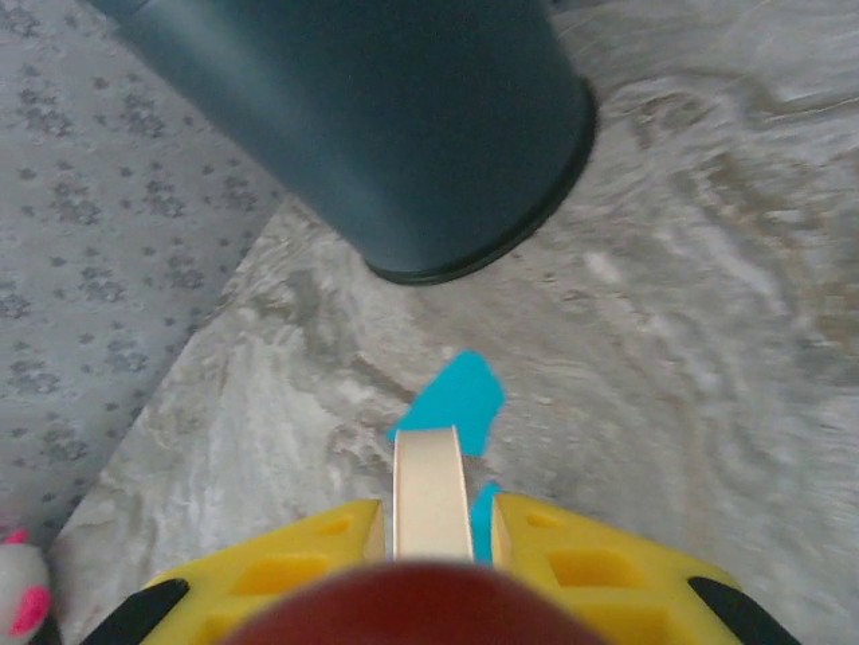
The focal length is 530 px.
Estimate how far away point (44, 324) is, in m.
0.538
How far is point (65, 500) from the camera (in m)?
0.589
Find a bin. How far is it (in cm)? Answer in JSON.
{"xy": [389, 121], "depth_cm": 29.0}
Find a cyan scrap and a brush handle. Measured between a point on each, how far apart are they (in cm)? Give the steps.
Cyan scrap: pixel (457, 401), depth ≈ 33.2 cm
Brush handle: pixel (432, 491), depth ≈ 15.8 cm
Gap across the image ≈ 1.6 cm
Depth gap = 33.2 − 15.8 = 17.4 cm
Distance = √(gap across the image² + depth gap²) = √(1.6² + 17.4²) = 17.5 cm
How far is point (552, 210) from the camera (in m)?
0.361
